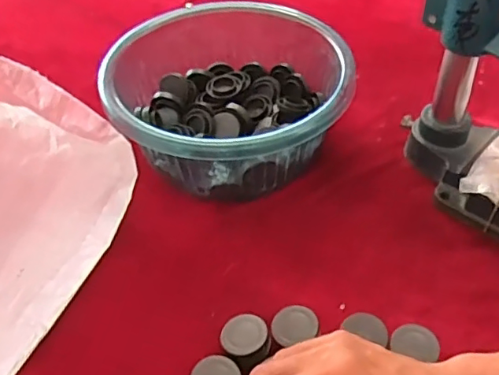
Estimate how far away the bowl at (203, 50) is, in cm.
50.1
